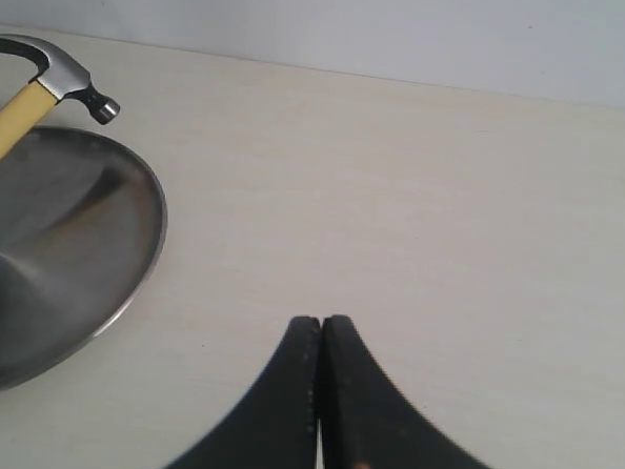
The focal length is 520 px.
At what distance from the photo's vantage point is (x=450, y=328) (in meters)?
0.386

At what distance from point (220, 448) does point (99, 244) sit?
1.234 ft

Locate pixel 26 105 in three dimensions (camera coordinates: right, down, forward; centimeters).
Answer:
(-18.2, -8.2, 33.2)

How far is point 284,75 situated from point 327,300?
309 mm

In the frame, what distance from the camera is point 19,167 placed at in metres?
0.461

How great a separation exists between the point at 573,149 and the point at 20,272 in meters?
0.520

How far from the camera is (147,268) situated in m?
0.390

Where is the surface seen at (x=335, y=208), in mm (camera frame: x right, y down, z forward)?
(20, -23, 459)

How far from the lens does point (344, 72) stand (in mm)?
599

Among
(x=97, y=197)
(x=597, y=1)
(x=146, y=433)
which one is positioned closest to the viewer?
(x=146, y=433)

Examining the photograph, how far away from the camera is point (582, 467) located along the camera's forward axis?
12.92 inches

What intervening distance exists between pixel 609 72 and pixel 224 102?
41.3 centimetres

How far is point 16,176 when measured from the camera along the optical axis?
0.454 meters

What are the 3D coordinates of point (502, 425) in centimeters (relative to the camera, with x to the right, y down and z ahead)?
(12.2, 12.3, 34.2)

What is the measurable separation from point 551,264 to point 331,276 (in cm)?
18.5

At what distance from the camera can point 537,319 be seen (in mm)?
397

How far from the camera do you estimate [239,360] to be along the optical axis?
0.360 m

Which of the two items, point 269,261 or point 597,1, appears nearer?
point 269,261

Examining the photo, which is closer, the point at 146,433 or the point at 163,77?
the point at 146,433

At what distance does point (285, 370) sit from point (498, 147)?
19.40 inches

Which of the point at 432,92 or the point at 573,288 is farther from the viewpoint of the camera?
the point at 432,92

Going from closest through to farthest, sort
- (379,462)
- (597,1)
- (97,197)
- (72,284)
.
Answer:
(379,462) → (72,284) → (97,197) → (597,1)

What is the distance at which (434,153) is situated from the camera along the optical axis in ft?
1.699
